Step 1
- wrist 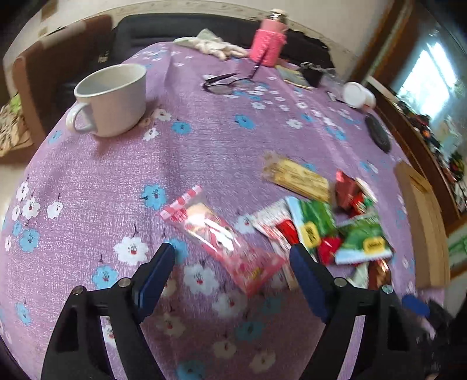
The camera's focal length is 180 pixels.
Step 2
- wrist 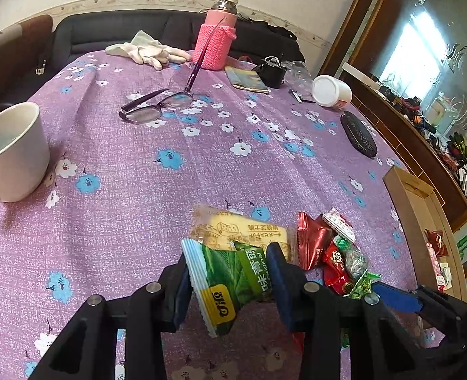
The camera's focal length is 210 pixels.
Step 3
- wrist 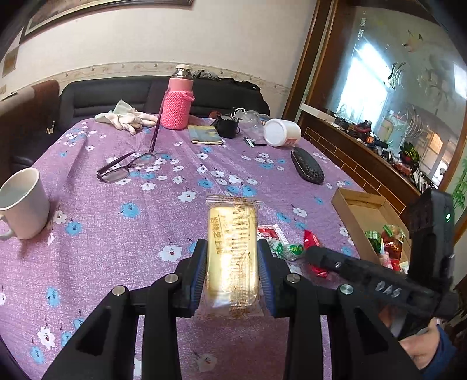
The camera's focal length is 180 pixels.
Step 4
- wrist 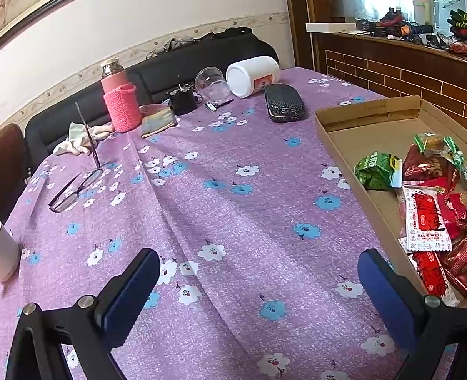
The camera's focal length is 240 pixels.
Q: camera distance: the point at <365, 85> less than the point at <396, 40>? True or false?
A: False.
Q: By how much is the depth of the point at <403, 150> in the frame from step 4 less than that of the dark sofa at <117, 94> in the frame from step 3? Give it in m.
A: 0.729
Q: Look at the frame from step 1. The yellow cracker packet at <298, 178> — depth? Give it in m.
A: 0.183
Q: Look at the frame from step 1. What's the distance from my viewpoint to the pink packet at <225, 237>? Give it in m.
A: 0.121
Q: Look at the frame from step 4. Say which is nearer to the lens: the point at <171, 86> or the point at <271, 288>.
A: point at <271, 288>
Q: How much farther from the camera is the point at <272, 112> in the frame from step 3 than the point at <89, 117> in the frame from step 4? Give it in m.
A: 0.488
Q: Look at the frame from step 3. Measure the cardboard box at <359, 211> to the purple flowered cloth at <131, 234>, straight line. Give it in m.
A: 0.457
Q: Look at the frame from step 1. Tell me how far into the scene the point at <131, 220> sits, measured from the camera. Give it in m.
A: 0.128
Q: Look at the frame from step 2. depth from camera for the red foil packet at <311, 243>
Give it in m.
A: 0.158
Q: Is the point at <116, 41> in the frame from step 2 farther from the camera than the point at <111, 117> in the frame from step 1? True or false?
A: True.
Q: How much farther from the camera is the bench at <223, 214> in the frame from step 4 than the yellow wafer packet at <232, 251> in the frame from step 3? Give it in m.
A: 0.137
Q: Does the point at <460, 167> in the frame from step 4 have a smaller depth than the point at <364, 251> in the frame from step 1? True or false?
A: False.
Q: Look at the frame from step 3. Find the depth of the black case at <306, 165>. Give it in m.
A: 0.402
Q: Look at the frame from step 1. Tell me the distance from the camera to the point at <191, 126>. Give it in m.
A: 0.198
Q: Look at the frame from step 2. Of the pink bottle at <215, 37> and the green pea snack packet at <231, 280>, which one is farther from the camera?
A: pink bottle
